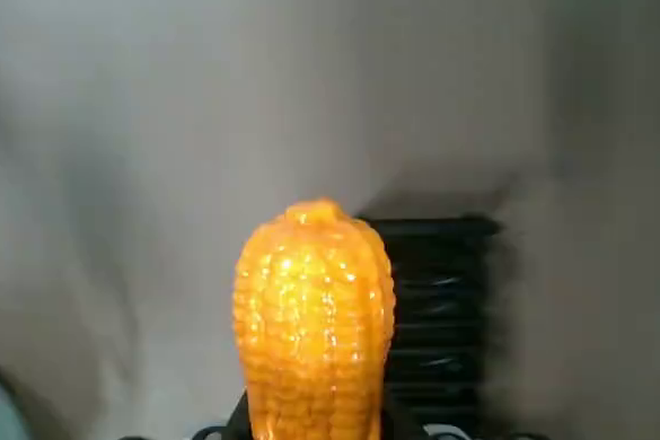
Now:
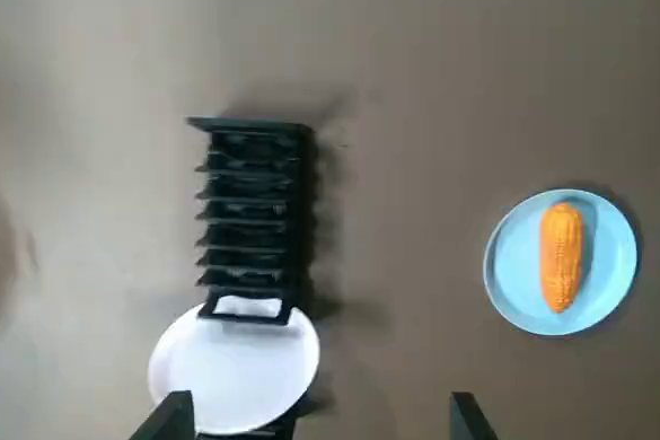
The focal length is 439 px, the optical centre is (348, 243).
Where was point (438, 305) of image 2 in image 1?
[636, 408]
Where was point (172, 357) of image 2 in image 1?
out of view
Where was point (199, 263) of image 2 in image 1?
hidden
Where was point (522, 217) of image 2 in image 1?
out of view
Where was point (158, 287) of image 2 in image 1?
hidden
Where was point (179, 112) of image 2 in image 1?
hidden
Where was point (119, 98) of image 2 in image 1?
[237, 198]
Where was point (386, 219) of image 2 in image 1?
[571, 313]
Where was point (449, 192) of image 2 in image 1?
[646, 274]
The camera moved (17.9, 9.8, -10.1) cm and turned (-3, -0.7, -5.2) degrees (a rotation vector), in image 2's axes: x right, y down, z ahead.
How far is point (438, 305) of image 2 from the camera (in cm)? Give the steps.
Same point in image 1: (636, 408)
Lens distortion: small
Without the rotation = (636, 408) rotated by (3, 0.7, 5.2) degrees = (623, 409)
Shift in x = 623 − 438 = 185 px
Pixels from centre = 623 − 348 = 275 px
Depth = (focal length × move right − pixels from centre × move ahead) / shift = (439 × 17.9 − 275 × (-10.1)) / 185 = (7858.1 − (-2777.5)) / 185 = 10635.6 / 185 = 57.5 cm
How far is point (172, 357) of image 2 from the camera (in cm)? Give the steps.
Same point in image 1: out of view, so can't triangulate
Depth ≈ 49.1 cm
